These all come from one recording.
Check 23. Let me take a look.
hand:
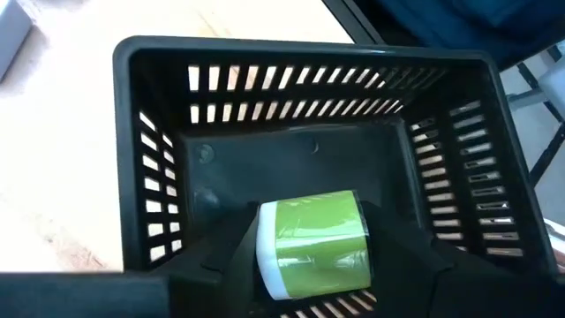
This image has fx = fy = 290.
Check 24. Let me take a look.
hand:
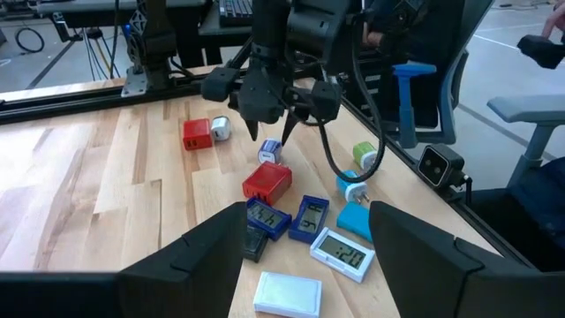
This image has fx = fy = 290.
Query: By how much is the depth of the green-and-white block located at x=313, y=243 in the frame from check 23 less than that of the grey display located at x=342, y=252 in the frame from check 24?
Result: 8.8 in
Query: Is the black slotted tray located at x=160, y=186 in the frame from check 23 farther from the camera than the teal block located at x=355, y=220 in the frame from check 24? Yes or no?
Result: no
